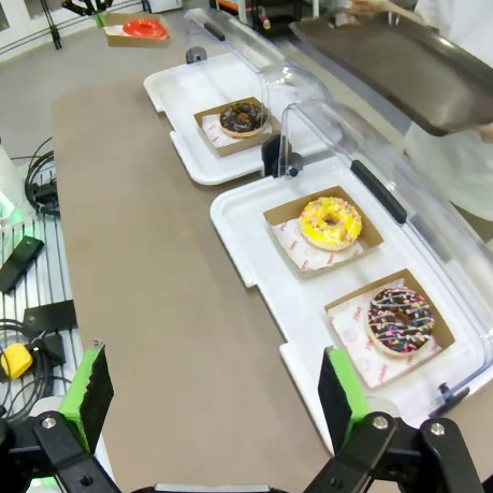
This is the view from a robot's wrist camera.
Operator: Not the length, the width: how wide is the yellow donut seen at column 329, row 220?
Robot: About 9.5 centimeters
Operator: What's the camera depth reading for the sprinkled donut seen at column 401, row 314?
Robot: About 45.2 centimeters
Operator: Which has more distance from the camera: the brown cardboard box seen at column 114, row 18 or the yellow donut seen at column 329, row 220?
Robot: The brown cardboard box
